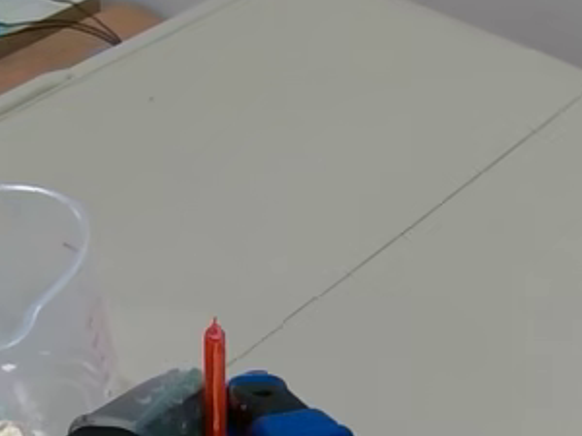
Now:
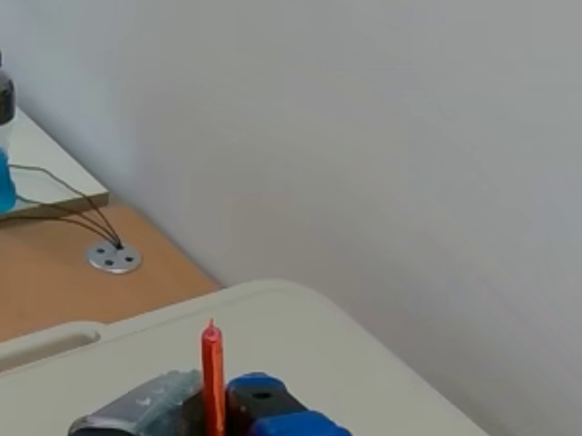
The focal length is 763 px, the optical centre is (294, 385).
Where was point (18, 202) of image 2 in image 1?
[1, 29]
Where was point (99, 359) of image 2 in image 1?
[75, 100]
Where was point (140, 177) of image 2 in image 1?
out of view
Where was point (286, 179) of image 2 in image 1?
out of view
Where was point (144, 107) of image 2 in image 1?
out of view
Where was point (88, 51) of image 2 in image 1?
out of view
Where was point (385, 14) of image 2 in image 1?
out of view
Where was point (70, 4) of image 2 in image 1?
out of view
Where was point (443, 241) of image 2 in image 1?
out of view
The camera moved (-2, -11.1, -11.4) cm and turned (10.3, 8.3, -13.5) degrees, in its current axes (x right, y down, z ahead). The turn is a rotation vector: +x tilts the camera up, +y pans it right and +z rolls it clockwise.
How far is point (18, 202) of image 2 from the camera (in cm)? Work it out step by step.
In image 1: (1, 29)
Lens distortion: too large to triangulate
Depth by eye ~ 109.8 cm
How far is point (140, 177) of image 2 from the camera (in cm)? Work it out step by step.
In image 1: out of view, so can't triangulate
Depth by eye ~ 113.7 cm
